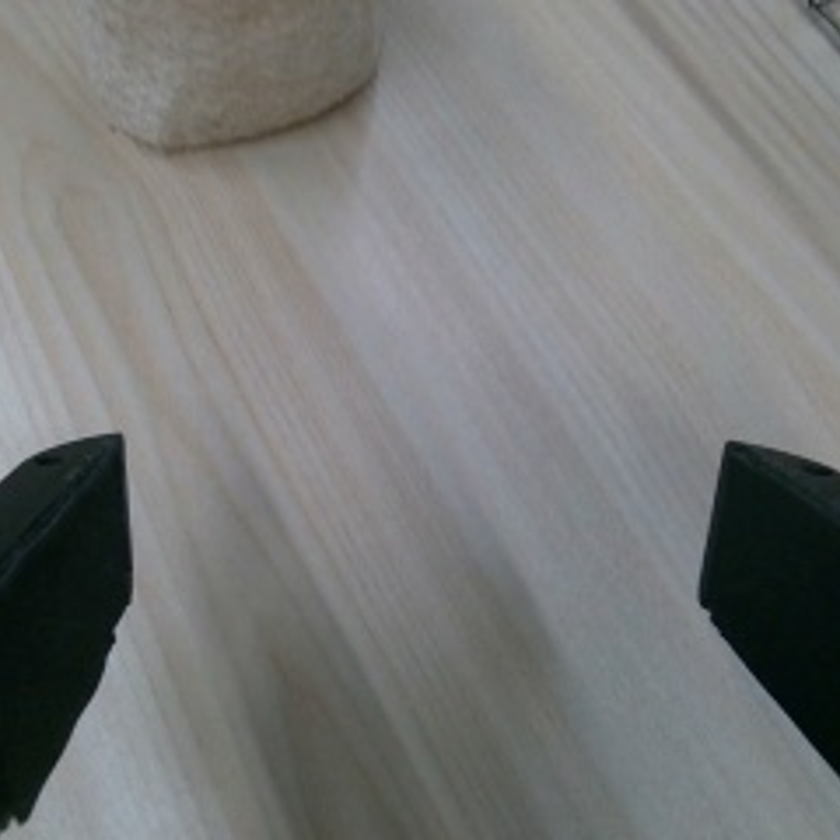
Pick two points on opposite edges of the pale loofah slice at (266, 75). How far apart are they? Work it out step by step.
Actual size: about 5.6 cm
Opposite edges: (96, 75), (369, 75)
Size in the image = 369 - 96 = 273 px
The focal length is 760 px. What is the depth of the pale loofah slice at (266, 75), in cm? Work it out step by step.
Distance = focal length * actual size / size in the image = 760 * 5.6 / 273 = 15.6 cm
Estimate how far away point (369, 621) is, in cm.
13.3
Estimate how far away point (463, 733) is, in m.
0.128
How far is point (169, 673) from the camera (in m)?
0.129
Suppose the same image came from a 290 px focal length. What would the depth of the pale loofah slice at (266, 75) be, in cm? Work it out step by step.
Distance = focal length * actual size / size in the image = 290 * 5.6 / 273 = 5.9 cm
